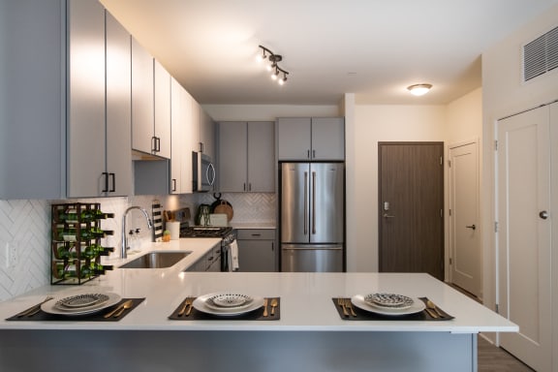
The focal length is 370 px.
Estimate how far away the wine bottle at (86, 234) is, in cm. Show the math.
Edge pixels: (52, 236), (113, 231)
Actual span ~ 31.4 cm
Span in pixels = sqrt((113 - 52)**2 + (236 - 231)**2) = 61 px
Depth = focal length * actual span / span in pixels = 370 * 31.4 / 61 = 190.5 cm
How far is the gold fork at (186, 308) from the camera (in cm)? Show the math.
Edge pixels: (191, 297), (182, 316)
Actual span ~ 8.9 cm
Span in pixels = sqrt((191 - 182)**2 + (316 - 297)**2) = 21 px
Depth = focal length * actual span / span in pixels = 370 * 8.9 / 21 = 156.8 cm
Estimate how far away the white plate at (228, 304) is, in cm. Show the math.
Edge pixels: (192, 304), (263, 304)
Actual span ~ 29.0 cm
Span in pixels = 263 - 192 = 71 px
Depth = focal length * actual span / span in pixels = 370 * 29.0 / 71 = 151.1 cm
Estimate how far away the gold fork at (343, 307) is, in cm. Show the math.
Edge pixels: (340, 298), (345, 316)
Actual span ~ 8.1 cm
Span in pixels = sqrt((345 - 340)**2 + (316 - 298)**2) = 19 px
Depth = focal length * actual span / span in pixels = 370 * 8.1 / 19 = 157.7 cm
